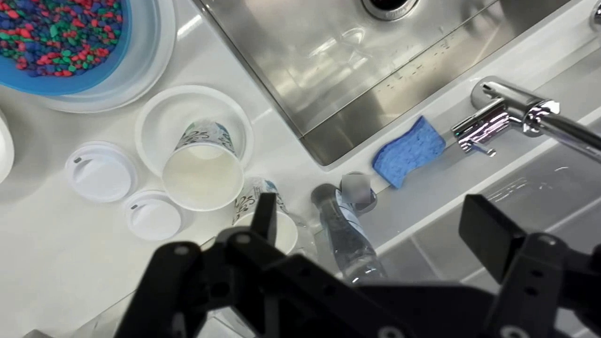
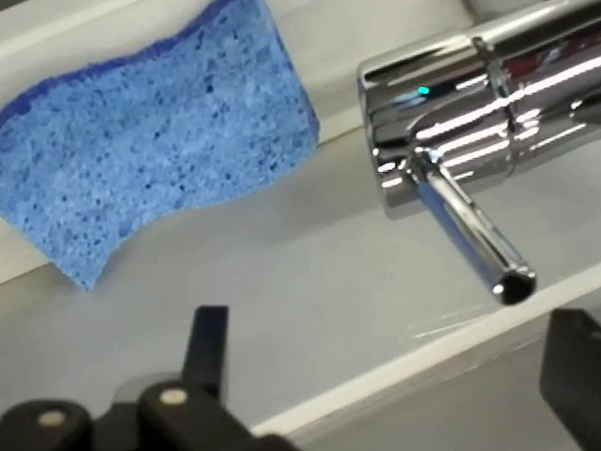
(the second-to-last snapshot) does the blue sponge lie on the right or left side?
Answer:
right
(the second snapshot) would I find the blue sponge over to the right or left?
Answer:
left
